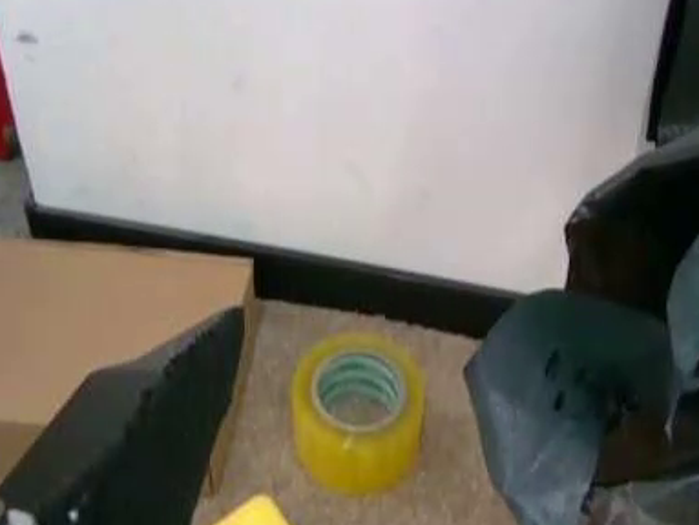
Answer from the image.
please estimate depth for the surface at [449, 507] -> Roughly 0.509m from the viewpoint.
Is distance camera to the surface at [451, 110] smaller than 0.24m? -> No.
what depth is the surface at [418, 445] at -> Depth: 0.542m.
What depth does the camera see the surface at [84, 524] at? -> About 0.077m.
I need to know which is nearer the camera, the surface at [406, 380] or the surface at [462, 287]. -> That would be the surface at [406, 380].
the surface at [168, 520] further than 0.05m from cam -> Yes.
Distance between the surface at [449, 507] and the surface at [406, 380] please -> Estimated: 0.097m.
